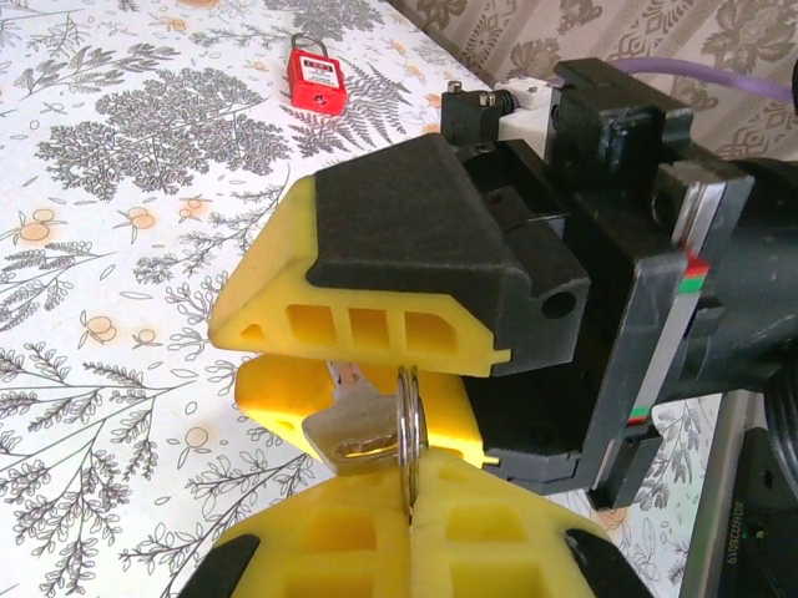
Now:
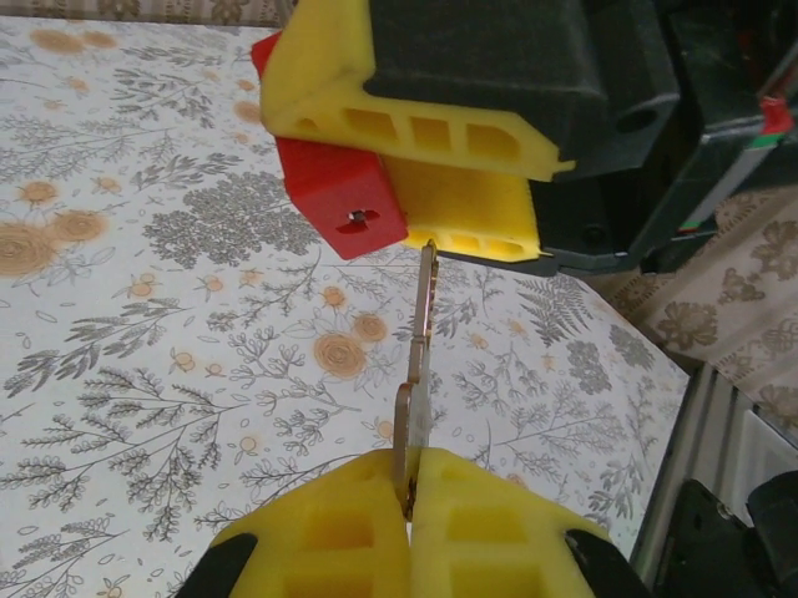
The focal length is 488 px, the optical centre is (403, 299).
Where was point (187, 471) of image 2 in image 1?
[108, 486]
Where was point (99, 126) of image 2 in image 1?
out of view
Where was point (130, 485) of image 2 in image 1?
[18, 516]
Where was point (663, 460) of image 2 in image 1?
[721, 405]
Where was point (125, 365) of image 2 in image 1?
[10, 341]
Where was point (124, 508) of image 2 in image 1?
[9, 553]
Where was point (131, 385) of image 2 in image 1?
[20, 369]
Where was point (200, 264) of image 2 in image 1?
[122, 193]
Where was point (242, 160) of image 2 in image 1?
[179, 52]
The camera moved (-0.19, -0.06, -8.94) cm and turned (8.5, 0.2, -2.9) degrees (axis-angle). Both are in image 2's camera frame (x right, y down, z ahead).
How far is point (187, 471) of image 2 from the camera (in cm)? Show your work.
In image 1: (108, 486)
Lens distortion: small
Without the rotation = (108, 486) rotated by (-8.5, -0.2, 2.9) degrees = (73, 558)
Shift in x = 73 − 187 = -114 px
Pixels from centre = 73 − 403 = -330 px
Depth = (focal length × move right − pixels from centre × move ahead) ÷ shift = (488 × (-0.19) − (-330) × (-8.94)) ÷ (-114) = (-92.72 − 2950.2) ÷ (-114) = -3042.92 ÷ (-114) = 26.7 cm
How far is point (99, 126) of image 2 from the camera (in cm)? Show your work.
In image 1: out of view, so can't triangulate
Depth by eye ≈ 40.4 cm
